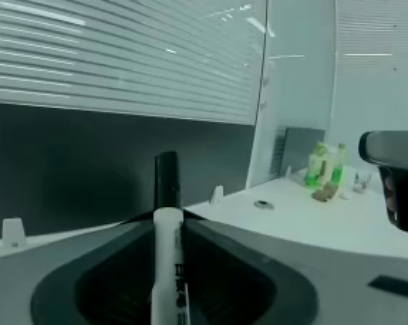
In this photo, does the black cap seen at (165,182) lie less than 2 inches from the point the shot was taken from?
No

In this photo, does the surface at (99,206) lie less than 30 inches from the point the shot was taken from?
Yes

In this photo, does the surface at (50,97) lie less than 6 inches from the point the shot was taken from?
No

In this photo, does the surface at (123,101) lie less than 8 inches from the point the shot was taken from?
No

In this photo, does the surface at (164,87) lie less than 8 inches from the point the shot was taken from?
No

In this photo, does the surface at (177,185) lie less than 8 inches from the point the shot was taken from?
Yes

